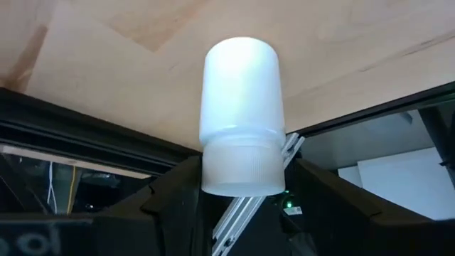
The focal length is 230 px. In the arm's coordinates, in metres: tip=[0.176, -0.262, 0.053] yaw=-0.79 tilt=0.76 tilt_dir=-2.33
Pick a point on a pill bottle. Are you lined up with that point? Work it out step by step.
Pill bottle: at (242, 116)
Where the gripper would land if lowered vertically: (250, 170)
Offset right in the picture ≈ -0.004 m
Offset up in the picture ≈ 0.022 m
Picture right, in the arm's axes = (cos(yaw), sin(yaw)) = (cos(-0.79), sin(-0.79)) = (0.704, -0.710)
Picture up, in the arm's axes = (-sin(yaw), cos(yaw)) = (0.710, 0.704)
Move = offset right * picture right + offset up * picture up = -0.004 * (0.704, -0.710) + 0.022 * (0.710, 0.704) = (0.013, 0.018) m
New position = tip + move = (0.176, -0.262) + (0.013, 0.018) = (0.189, -0.244) m
Distance to move = sqrt(0.013^2 + 0.018^2) = 0.022 m
Lined up (within 0.02 m)? 0.022 >= 0.02, so no
